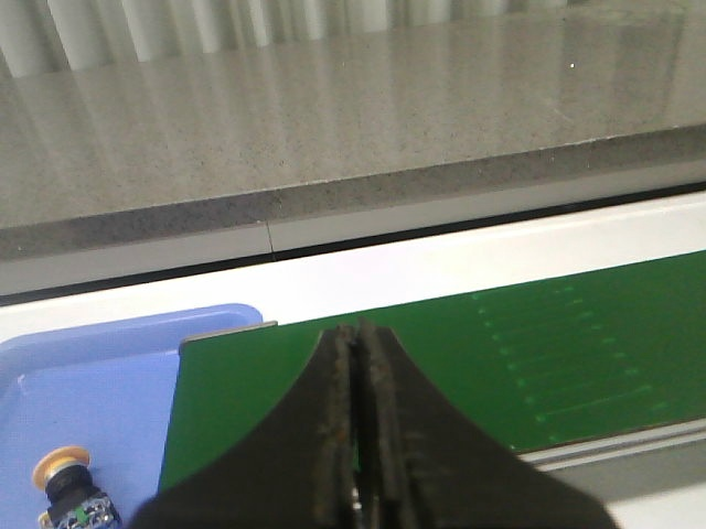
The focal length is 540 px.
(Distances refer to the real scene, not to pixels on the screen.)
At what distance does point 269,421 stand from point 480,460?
3.0 centimetres

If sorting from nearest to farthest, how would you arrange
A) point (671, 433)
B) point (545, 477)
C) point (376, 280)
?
1. point (545, 477)
2. point (671, 433)
3. point (376, 280)

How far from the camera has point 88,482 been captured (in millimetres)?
378

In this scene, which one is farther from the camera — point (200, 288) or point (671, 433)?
point (200, 288)

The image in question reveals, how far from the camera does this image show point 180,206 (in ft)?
1.854

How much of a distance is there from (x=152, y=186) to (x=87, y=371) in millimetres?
205

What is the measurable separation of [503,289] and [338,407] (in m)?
0.376

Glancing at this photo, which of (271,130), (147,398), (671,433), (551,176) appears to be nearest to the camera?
(671,433)

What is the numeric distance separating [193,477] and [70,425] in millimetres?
459

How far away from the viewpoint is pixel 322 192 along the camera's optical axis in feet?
1.896

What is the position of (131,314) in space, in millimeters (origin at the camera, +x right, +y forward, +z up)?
(-230, 563, -77)

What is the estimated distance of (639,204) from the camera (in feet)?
2.062

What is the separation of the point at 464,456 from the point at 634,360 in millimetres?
351

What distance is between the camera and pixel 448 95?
73.4 centimetres

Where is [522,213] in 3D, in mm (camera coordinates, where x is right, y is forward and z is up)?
(200, 644, 32)

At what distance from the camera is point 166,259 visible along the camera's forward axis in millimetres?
608

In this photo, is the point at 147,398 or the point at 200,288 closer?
the point at 147,398

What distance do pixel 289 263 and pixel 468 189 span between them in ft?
0.711

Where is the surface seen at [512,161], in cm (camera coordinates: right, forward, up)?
(17.2, 58.9, 8.5)

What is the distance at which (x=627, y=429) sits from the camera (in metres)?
0.327

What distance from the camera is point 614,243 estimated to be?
580mm

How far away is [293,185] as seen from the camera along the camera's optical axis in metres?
0.571

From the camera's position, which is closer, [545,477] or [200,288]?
[545,477]
